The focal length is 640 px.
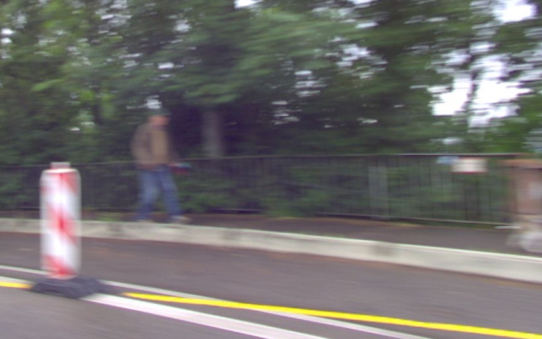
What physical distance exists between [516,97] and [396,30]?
403 centimetres

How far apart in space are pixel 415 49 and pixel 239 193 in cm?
386

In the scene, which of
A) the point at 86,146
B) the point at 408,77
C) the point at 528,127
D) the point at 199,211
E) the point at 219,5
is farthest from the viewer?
the point at 86,146

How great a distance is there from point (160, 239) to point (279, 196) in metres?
2.80

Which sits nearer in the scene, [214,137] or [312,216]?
[312,216]

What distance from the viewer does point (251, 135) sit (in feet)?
40.4

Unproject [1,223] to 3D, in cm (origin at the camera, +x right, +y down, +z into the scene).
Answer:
(-509, 104, 1150)

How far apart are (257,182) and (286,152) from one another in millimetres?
1312

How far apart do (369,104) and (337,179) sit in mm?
1269

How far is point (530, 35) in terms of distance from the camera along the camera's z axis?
36.6ft

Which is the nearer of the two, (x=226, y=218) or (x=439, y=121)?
(x=439, y=121)

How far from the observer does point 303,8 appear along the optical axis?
33.4ft

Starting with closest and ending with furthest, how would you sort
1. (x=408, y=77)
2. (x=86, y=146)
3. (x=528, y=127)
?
1. (x=408, y=77)
2. (x=528, y=127)
3. (x=86, y=146)

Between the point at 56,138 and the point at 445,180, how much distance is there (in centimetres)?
810

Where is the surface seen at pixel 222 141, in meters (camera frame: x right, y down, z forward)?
(-0.92, -0.52, 12.16)

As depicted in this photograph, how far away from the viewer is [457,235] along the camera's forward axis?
9594 millimetres

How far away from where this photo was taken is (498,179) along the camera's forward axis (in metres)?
9.80

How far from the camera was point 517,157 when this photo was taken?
9.15 meters

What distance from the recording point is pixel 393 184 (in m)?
10.1

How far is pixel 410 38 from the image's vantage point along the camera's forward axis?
953cm

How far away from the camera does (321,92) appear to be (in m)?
10.7

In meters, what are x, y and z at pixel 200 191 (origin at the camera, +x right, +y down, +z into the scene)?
(-1.29, 0.40, 11.70)

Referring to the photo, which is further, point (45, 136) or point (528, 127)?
point (45, 136)
